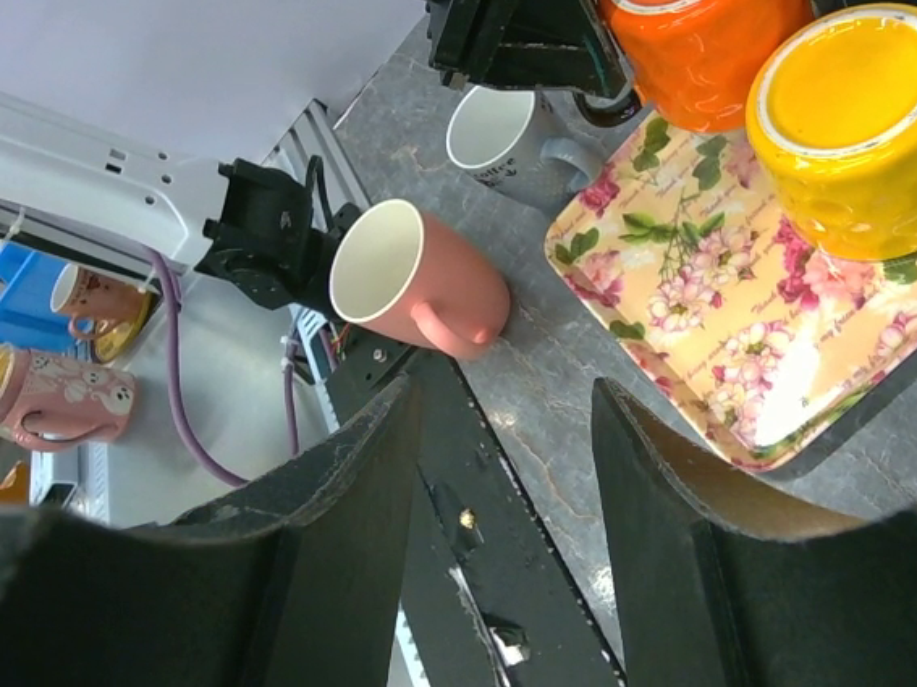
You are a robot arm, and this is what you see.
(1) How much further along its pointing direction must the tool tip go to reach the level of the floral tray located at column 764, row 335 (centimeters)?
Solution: about 11.8 cm
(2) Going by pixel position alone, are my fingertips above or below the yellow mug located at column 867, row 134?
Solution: below
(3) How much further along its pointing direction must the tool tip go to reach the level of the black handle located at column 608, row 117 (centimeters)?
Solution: about 21.6 cm
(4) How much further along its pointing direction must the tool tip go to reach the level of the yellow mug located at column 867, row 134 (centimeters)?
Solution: about 12.6 cm
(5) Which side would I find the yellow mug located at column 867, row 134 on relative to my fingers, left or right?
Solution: right
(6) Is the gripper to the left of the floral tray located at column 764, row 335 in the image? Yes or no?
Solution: yes
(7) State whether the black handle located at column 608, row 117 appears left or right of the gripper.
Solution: right
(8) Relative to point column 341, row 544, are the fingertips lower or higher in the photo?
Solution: higher
